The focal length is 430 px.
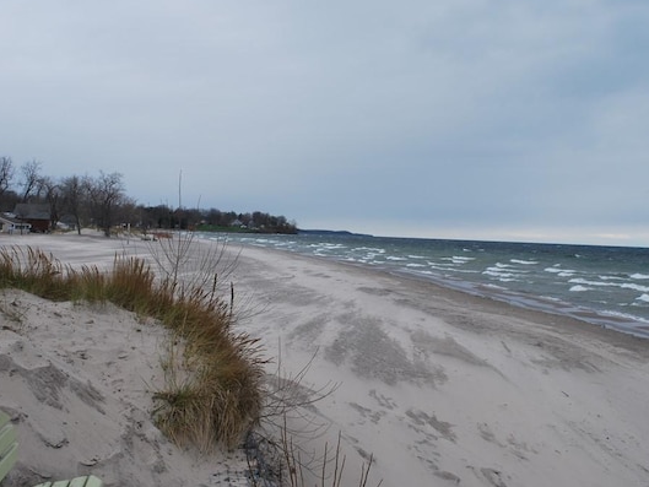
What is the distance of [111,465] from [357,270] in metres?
21.2

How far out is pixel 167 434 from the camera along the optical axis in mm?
3094

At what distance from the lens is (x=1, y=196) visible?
248 ft

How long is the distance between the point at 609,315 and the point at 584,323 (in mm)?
2608

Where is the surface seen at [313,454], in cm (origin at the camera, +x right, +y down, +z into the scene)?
(-9, 175, 361)

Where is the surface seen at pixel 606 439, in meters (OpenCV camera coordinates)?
(3.25, 2.26, 4.83)

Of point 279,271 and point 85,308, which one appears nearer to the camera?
point 85,308

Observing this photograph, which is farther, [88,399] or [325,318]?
[325,318]

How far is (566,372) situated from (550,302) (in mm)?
10013

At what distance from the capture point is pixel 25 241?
106ft

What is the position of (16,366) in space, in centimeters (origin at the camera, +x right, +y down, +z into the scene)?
(-196, 78, 287)

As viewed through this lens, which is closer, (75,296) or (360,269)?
(75,296)

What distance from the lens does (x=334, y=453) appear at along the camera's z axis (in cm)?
376

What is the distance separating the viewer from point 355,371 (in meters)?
6.23

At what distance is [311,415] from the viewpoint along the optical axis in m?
4.34

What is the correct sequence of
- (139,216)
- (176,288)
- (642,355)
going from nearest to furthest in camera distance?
1. (176,288)
2. (642,355)
3. (139,216)

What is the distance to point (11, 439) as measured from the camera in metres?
2.11

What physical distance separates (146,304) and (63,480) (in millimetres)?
2914

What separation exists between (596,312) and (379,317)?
29.4ft

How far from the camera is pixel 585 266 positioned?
38.2 metres

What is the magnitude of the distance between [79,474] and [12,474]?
12.4 inches

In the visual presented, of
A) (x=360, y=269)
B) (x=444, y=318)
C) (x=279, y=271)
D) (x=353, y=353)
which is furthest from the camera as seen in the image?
(x=360, y=269)

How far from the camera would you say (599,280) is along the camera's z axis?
84.0 ft
